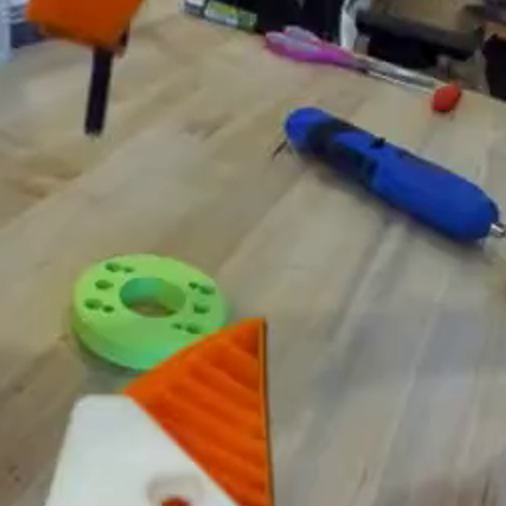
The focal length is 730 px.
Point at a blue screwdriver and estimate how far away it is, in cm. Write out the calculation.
Pixel: (419, 187)
Endpoints: (389, 202), (413, 154)
Span in pixels = sqrt((413 - 389)**2 + (202 - 154)**2) = 54 px
True span ~ 4.3 cm
Distance = focal length * true span / span in pixels = 730 * 4.3 / 54 = 58.1 cm
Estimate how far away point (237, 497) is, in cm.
14.1
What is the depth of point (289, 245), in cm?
53.3
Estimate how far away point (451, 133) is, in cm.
78.0
